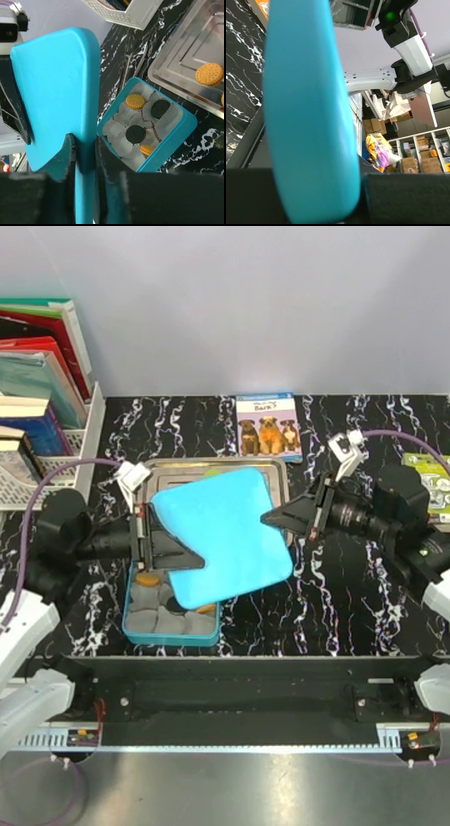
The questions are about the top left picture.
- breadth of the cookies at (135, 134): 4 cm.
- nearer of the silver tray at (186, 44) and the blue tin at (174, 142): The blue tin.
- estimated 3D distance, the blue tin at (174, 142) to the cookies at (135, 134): 9 cm.
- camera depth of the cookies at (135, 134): 43 cm.
